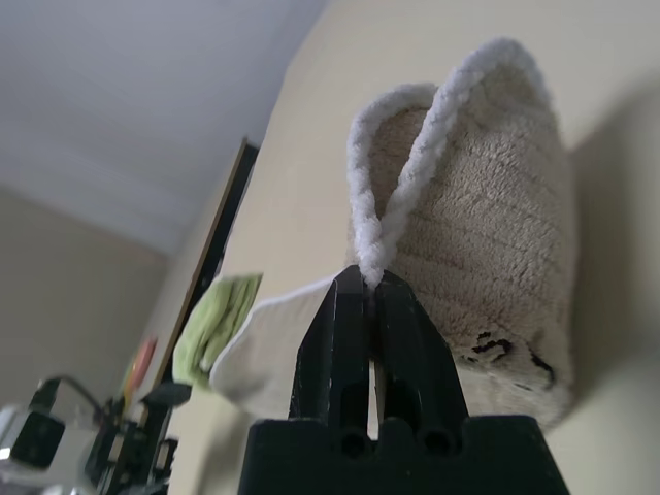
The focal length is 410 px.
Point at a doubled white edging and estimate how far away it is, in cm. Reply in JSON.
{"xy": [376, 236], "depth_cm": 12.8}
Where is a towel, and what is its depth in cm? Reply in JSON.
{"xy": [219, 315], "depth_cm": 59.3}
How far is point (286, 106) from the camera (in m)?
1.165
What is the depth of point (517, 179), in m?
0.141
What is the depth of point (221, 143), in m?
2.054
